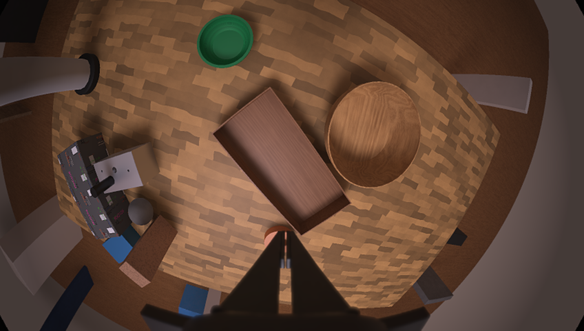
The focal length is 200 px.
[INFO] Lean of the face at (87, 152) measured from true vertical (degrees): 0°
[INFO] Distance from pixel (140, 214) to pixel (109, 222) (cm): 7.9 centimeters
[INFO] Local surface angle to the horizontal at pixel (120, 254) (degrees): 0°
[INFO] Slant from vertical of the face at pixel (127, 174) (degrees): 89°
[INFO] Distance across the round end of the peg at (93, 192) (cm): 1.8 centimeters
